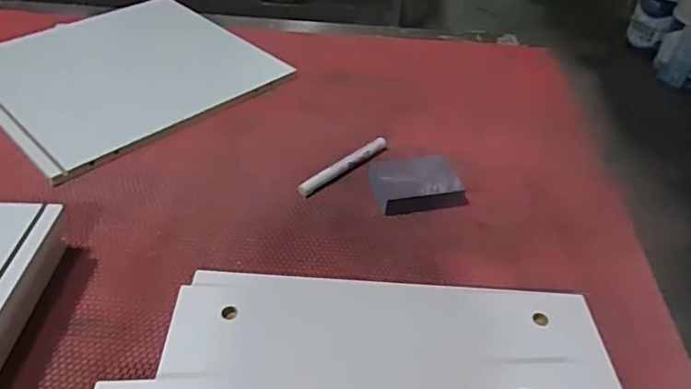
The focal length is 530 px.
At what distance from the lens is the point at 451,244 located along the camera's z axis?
0.583 meters

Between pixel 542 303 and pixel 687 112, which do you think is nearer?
pixel 542 303

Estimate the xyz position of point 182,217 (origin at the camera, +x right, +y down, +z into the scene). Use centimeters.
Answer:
(-18.4, 2.6, 59.8)

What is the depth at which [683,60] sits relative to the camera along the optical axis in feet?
6.639

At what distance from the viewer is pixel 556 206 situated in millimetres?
641

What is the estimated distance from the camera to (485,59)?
2.821 feet

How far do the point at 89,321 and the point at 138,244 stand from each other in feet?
0.320

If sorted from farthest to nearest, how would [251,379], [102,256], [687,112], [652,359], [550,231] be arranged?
1. [687,112]
2. [550,231]
3. [102,256]
4. [652,359]
5. [251,379]

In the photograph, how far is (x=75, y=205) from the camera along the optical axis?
2.041 feet

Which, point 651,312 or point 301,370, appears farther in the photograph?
point 651,312

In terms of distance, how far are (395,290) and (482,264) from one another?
11.2 centimetres

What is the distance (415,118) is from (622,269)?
327 millimetres

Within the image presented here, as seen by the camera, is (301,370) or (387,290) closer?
(301,370)

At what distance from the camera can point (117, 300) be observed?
513 millimetres

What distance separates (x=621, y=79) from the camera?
2286 millimetres

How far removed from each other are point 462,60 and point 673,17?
170.6 cm

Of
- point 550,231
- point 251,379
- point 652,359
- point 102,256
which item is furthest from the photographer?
point 550,231

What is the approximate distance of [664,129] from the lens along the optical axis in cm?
199.8

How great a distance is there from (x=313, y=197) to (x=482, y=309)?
0.777ft

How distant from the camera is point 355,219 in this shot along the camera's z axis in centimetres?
61.5

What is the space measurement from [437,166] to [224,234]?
266mm

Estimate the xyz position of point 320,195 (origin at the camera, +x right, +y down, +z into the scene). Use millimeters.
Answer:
(-30, 2, 637)

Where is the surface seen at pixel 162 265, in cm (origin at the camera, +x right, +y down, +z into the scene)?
(-19.0, 7.3, 55.0)
